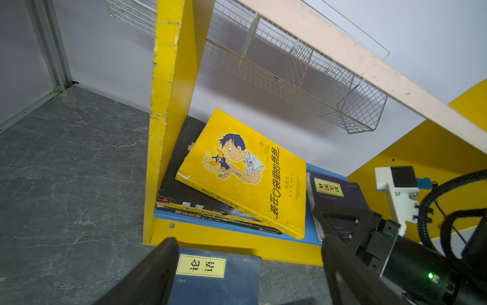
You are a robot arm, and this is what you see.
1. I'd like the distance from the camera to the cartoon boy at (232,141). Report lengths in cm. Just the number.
29.9
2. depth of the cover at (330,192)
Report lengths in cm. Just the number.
40.5
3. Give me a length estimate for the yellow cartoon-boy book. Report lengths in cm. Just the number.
21.0
